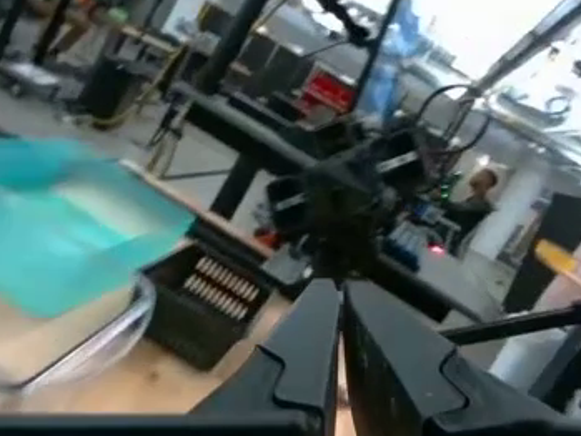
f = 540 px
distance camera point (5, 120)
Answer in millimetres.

It's roughly 3460 mm from the lens.

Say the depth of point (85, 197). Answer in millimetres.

Looks like 670 mm.

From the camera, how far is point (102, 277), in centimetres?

47.5 cm.

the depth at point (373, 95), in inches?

The depth is 44.9 in.

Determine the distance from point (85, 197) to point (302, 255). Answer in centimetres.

The distance is about 34.4 cm.

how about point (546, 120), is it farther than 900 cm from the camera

No.

